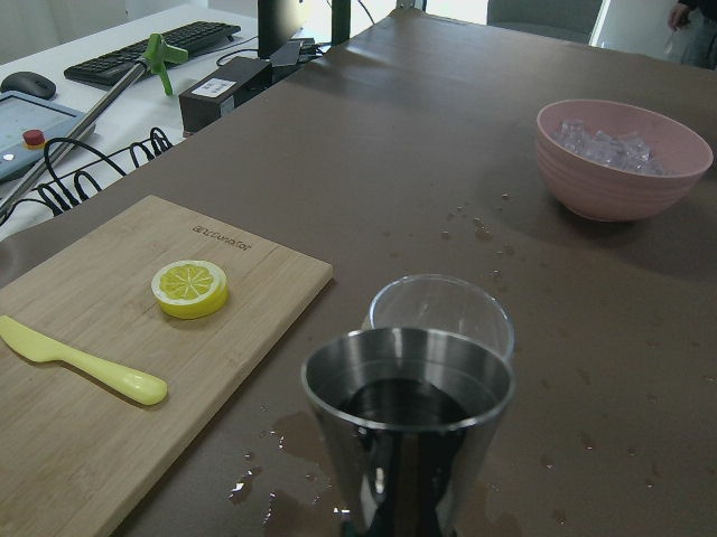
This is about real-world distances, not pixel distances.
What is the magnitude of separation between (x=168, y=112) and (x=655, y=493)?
3.236 feet

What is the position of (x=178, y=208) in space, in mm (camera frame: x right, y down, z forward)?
(-198, -69, 573)

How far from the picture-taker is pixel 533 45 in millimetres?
1158

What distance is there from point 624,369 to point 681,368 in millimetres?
54

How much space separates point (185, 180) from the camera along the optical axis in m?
0.645

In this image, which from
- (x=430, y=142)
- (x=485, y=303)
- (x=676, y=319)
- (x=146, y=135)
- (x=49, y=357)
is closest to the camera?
(x=485, y=303)

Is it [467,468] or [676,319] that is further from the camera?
[676,319]

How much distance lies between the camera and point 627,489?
14.86 inches

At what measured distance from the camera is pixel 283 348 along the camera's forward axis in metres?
0.455

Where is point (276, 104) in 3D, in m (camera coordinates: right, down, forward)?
(-0.133, -0.267, 0.834)

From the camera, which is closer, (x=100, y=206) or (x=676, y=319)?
(x=676, y=319)

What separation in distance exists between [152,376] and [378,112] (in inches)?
22.76

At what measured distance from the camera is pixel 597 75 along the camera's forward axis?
104.1cm

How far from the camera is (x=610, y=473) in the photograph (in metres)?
0.386

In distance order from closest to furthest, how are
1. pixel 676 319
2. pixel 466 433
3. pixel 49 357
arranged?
pixel 466 433
pixel 49 357
pixel 676 319

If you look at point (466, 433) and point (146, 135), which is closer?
point (466, 433)

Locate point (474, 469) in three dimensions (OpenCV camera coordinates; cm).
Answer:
(3.2, 5.5, 14.5)

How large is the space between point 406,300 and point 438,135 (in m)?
0.595

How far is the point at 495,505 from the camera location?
36.2cm

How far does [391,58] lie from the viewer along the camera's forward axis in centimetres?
102.7

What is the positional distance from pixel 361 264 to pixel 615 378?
0.857 ft

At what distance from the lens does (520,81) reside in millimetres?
984

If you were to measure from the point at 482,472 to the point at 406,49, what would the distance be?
919mm
